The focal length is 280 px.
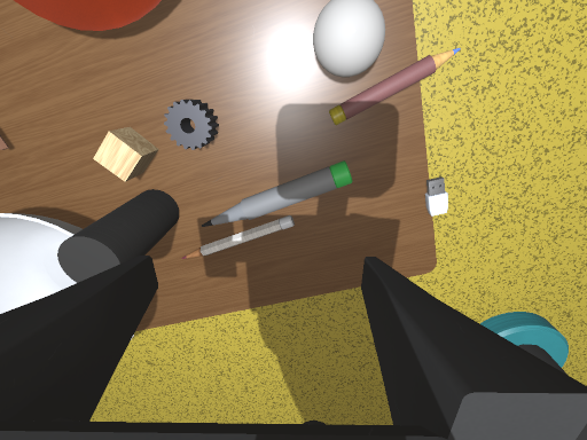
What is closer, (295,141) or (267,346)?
(295,141)

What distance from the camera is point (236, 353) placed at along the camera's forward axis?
0.320m

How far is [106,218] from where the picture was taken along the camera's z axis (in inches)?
7.28

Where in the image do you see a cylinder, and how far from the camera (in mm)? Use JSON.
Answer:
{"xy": [119, 235], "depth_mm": 175}

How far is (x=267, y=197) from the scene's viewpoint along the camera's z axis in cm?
22.0

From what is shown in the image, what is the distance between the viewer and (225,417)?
371 mm

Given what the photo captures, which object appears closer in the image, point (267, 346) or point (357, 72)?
point (357, 72)

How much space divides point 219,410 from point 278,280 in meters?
0.226

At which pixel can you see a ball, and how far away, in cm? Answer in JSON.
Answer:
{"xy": [349, 36], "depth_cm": 15.2}

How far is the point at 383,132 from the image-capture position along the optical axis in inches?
8.35

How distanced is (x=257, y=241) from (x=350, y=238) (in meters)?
0.084

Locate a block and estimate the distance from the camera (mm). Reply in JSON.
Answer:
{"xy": [125, 152], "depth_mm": 201}

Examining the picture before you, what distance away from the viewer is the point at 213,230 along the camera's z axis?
25.4 cm

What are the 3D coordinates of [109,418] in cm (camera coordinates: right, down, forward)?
(-25.1, 27.2, 38.4)

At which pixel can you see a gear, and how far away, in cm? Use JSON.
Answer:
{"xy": [185, 127], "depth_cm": 20.5}

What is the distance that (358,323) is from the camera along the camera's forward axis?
0.294 metres

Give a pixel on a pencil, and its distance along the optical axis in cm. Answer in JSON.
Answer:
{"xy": [243, 237], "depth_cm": 24.5}

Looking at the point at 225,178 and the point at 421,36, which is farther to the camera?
the point at 225,178

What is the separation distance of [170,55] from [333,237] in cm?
18.7

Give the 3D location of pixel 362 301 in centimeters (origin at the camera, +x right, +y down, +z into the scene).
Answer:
(7.0, 8.2, 28.2)

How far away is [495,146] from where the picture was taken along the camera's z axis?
214 millimetres

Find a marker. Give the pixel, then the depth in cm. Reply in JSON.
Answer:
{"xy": [287, 194], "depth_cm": 21.7}

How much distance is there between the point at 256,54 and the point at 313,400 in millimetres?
376
